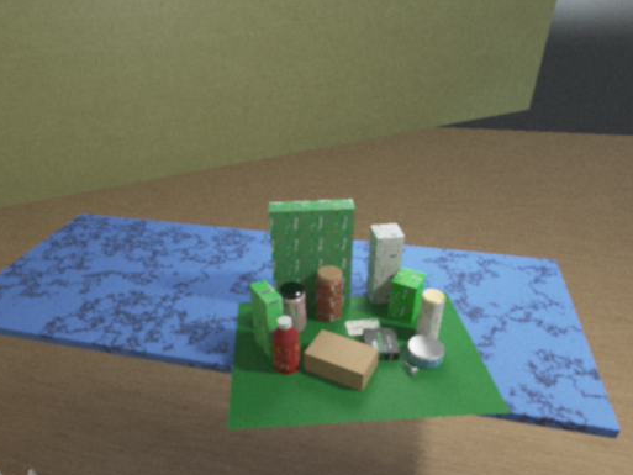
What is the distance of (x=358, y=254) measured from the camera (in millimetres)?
1499

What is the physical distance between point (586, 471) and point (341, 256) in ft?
4.408

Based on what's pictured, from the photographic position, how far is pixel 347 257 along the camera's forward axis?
1179 millimetres

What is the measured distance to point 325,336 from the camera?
3.532 feet

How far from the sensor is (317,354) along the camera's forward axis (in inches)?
40.22

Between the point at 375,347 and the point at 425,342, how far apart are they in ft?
0.387

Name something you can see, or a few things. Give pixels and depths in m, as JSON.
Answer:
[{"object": "can", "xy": [430, 313], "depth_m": 1.080}, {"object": "box", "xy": [383, 260], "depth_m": 1.204}, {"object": "jar", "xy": [328, 294], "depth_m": 1.151}]

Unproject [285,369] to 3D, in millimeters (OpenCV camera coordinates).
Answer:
(-71, 305, 1028)

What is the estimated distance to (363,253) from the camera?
4.940ft

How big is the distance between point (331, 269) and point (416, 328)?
0.261 m

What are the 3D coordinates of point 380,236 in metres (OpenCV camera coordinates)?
(0.162, 0.000, 1.180)

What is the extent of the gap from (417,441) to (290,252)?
3.589 ft

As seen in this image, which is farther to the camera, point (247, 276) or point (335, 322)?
point (247, 276)

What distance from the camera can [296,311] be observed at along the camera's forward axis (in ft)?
3.694

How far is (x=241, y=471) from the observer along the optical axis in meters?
1.646

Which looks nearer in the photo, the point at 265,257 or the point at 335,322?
the point at 335,322

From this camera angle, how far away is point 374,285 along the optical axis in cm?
123.9
